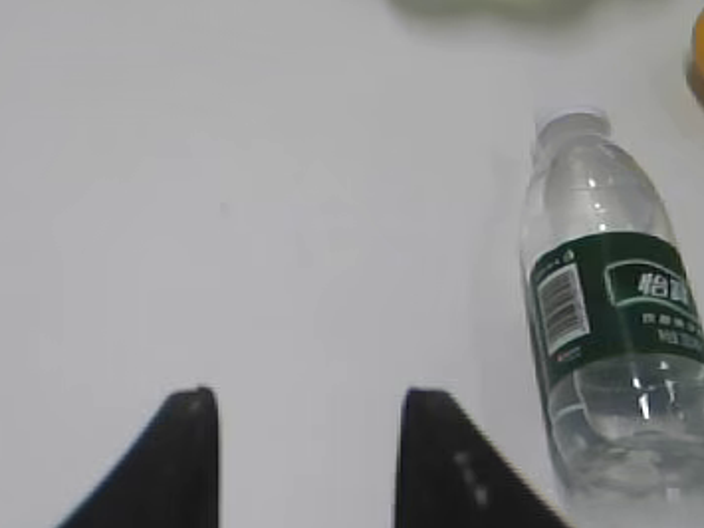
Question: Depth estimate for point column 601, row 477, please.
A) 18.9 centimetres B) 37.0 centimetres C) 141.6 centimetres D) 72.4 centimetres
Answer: B

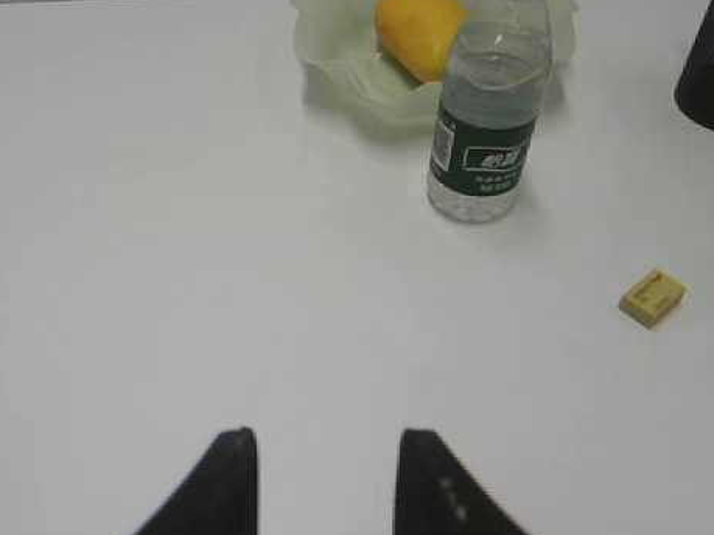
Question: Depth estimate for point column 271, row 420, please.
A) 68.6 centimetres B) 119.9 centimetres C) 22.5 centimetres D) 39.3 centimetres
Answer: D

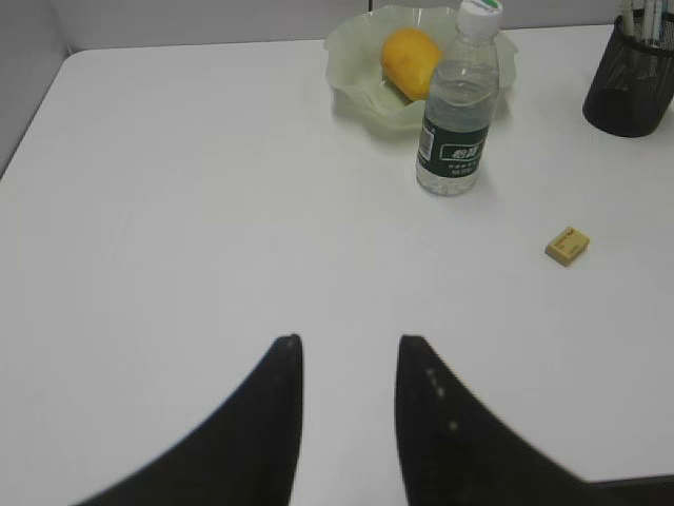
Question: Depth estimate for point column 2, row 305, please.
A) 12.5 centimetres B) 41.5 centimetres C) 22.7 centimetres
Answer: B

